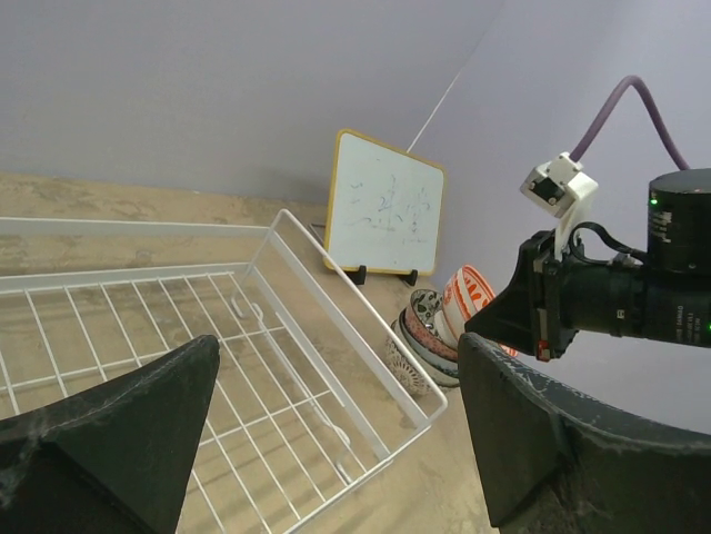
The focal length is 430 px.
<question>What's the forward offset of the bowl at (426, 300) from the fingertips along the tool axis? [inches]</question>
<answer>10.4</answer>
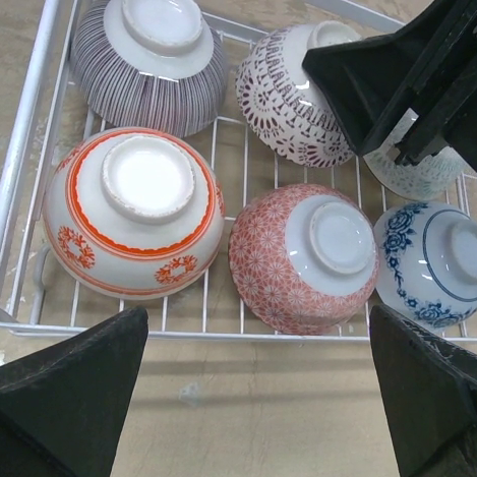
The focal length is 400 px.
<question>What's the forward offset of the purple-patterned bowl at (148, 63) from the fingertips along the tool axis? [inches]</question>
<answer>6.7</answer>
